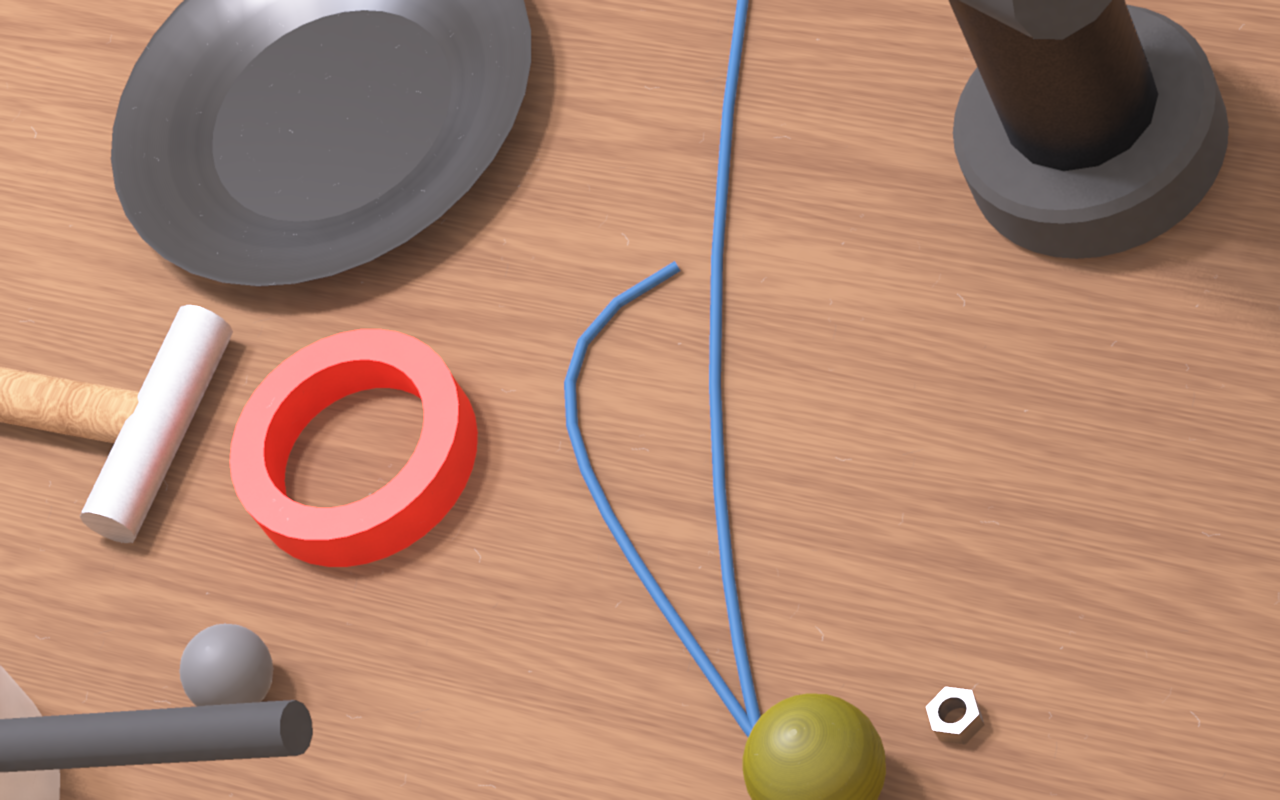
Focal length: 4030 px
Q1. Does the hammer at <126, 418> lie beyond 70 centimetres of the camera? Format: JSON
A1. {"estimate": true}

Q2. Does the ball at <226, 666> lie beyond 420 centimetres of the camera? Format: JSON
A2. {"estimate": false}

Q3. Does the plate at <311, 128> lie beyond 100 centimetres of the camera? Format: JSON
A3. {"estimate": true}

Q4. Does pixel <82, 750> lie beyond 70 centimetres of the camera? Format: JSON
A4. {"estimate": true}

